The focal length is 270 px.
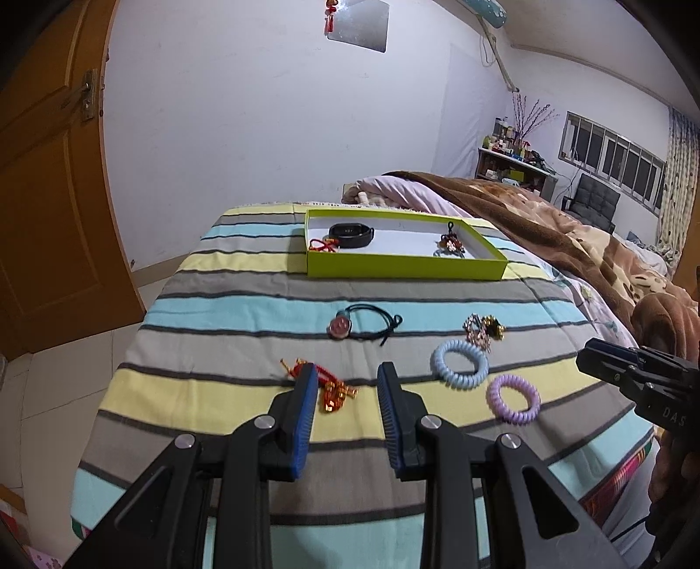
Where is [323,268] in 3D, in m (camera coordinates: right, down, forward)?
(-0.025, -0.037, 0.300)

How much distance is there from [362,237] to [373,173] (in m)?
1.39

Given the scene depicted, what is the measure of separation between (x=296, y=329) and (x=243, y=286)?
0.289 feet

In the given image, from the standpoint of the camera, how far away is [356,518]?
117mm

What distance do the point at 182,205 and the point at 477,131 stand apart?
238.6 centimetres

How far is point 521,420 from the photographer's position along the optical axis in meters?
0.17

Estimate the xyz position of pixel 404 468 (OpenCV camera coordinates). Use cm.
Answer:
(1.7, 4.8, 6.5)

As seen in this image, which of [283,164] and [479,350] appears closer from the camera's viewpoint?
[479,350]

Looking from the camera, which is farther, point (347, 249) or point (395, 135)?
point (395, 135)

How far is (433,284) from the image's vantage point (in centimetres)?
32.1

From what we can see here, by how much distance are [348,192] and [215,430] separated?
0.83 m

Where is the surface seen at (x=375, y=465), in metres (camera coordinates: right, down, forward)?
(0.019, 0.104, 0.147)

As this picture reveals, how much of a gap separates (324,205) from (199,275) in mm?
304

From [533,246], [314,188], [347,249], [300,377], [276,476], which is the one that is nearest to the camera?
[276,476]

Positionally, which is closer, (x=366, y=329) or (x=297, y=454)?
(x=297, y=454)

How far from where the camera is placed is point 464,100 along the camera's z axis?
5.182 ft

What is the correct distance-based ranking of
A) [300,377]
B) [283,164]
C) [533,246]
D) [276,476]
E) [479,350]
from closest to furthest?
[276,476] < [300,377] < [479,350] < [533,246] < [283,164]

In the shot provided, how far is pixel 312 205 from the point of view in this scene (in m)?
0.51

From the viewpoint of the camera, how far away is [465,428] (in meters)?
0.17

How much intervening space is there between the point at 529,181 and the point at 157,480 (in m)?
2.79

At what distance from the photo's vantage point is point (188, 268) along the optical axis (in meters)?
0.30

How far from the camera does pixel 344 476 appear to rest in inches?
5.50

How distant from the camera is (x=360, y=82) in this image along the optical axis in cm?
112.7
